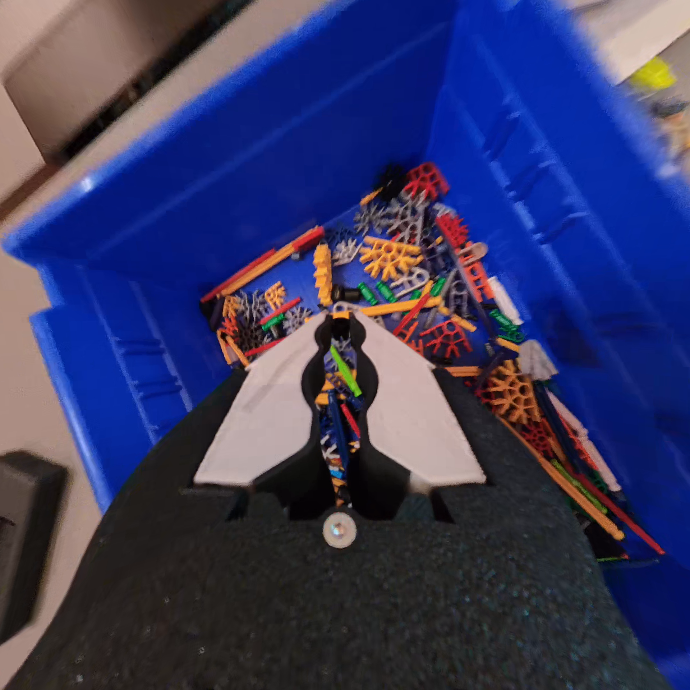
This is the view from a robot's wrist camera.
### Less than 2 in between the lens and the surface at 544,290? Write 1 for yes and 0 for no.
0

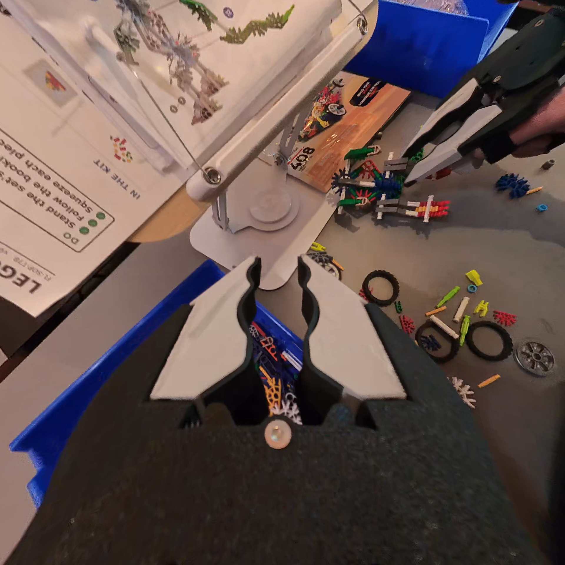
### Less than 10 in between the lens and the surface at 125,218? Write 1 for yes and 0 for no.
1

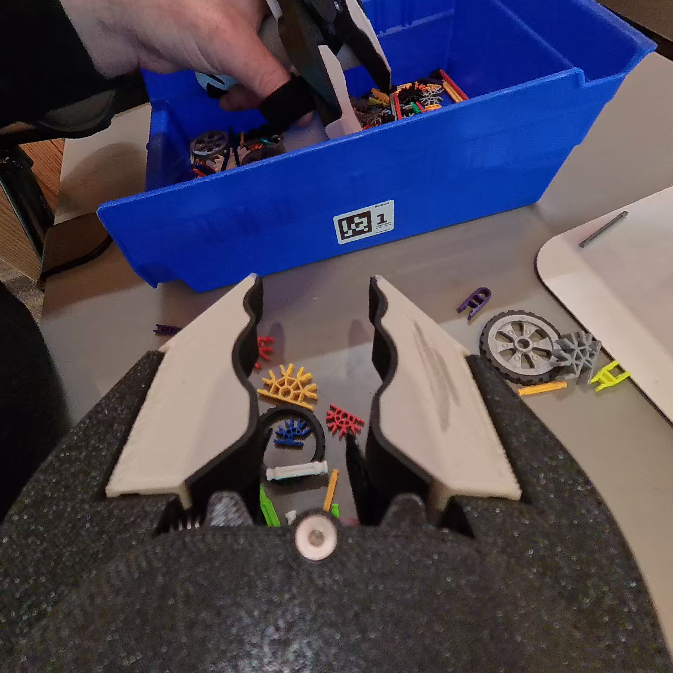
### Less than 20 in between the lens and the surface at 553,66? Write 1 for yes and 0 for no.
1

